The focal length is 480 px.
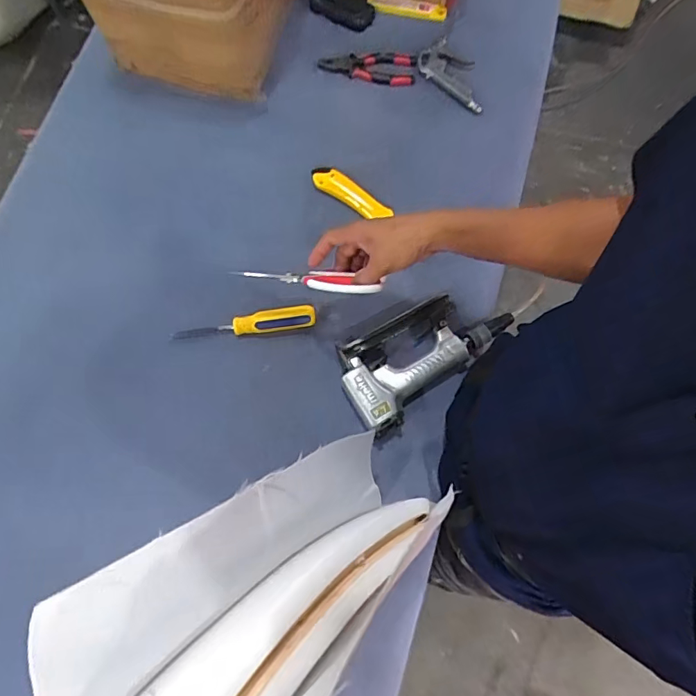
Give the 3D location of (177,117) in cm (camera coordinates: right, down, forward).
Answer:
(-25.0, -33.9, 71.1)

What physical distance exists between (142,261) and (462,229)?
48.7 cm

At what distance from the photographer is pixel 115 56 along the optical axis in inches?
29.77

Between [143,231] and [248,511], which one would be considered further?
[143,231]

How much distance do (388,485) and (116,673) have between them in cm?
41.3

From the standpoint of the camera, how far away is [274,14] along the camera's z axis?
701 millimetres

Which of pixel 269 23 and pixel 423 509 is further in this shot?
pixel 269 23

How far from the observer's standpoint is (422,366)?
0.65m

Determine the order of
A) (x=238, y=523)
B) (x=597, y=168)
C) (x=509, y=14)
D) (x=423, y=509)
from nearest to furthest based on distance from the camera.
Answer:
(x=238, y=523) → (x=423, y=509) → (x=509, y=14) → (x=597, y=168)

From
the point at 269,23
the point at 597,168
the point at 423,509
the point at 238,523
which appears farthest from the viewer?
the point at 597,168

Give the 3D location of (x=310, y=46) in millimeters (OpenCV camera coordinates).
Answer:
(-58, -470, 754)

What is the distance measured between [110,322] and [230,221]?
0.24 metres

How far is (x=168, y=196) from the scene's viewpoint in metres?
0.73

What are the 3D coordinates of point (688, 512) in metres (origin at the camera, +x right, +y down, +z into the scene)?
(0.164, 0.079, 0.233)

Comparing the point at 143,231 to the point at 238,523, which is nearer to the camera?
the point at 238,523

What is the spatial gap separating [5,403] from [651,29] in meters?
1.99

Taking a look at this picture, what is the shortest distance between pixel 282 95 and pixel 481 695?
56.00 inches

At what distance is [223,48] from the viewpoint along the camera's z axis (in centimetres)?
68.9

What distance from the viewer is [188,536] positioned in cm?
30.4

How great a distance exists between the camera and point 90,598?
0.25 m

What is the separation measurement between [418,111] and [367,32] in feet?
0.48

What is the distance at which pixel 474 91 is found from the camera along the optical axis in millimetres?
790

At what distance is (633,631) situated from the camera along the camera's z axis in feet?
1.00
